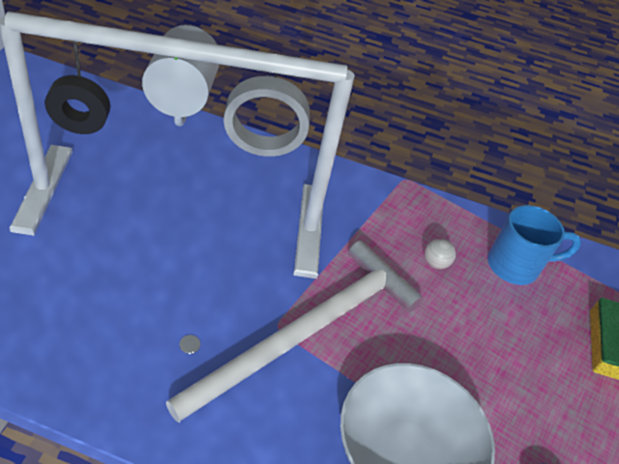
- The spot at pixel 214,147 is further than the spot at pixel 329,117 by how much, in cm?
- 23.7 centimetres.
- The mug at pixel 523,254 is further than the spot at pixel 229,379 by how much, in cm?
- 14.2 centimetres.
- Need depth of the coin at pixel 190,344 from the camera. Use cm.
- 76.6 centimetres.
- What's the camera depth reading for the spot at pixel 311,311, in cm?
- 79.7 centimetres.
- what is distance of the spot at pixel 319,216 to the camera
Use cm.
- 88.1 centimetres.
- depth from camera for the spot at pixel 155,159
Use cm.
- 96.0 centimetres.
